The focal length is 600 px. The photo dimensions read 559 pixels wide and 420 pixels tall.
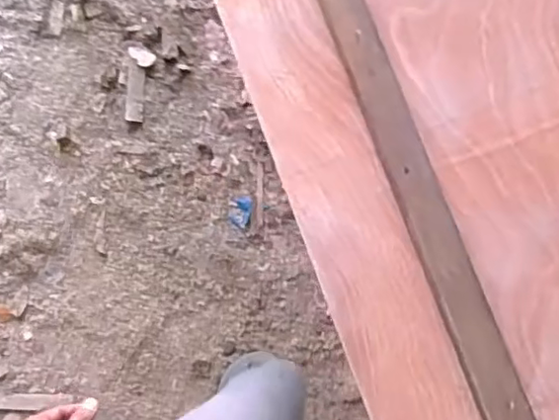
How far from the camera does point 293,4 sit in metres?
0.77

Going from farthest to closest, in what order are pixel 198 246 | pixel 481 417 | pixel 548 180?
pixel 198 246 > pixel 548 180 > pixel 481 417

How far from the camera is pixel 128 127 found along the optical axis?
57.62 inches

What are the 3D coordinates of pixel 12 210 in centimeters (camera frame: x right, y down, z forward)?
(-68.1, 0.2, 147.8)

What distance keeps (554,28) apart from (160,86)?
0.95 m

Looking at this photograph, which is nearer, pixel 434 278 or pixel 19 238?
pixel 434 278

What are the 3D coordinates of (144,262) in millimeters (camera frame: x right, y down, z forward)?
(-332, 130, 1433)

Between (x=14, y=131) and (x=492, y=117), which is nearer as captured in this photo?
(x=492, y=117)

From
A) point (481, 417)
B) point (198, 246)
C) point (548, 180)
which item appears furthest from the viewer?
point (198, 246)

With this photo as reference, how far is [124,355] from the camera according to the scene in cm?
140.0

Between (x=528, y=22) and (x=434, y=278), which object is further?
(x=528, y=22)

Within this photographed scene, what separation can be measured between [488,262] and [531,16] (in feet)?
1.03

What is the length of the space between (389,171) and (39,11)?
1179 mm

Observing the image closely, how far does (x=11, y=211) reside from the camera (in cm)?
147.7

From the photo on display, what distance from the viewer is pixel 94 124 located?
147.7 cm

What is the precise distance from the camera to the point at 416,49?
2.497 feet

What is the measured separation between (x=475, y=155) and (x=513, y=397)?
28.1 centimetres

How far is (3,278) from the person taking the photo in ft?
4.78

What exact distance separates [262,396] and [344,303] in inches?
6.16

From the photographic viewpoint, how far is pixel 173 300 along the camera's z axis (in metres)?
1.41

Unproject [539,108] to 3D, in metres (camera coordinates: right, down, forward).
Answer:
(0.309, -0.120, 0.751)

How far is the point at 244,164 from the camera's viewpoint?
1.46m

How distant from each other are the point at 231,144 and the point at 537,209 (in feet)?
2.85
